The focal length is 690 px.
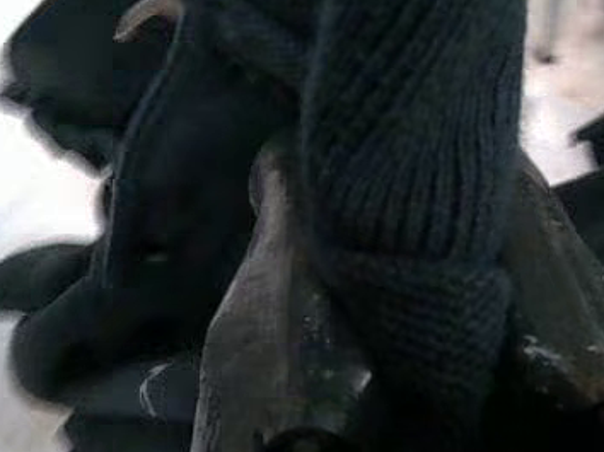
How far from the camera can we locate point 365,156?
0.188ft

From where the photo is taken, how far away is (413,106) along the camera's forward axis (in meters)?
0.056

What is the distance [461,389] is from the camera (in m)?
0.060

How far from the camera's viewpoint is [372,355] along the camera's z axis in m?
0.060

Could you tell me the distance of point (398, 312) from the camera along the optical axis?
5.8 cm

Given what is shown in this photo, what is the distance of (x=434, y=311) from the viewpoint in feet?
0.188

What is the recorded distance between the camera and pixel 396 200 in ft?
0.189

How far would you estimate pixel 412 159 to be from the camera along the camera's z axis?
57 millimetres
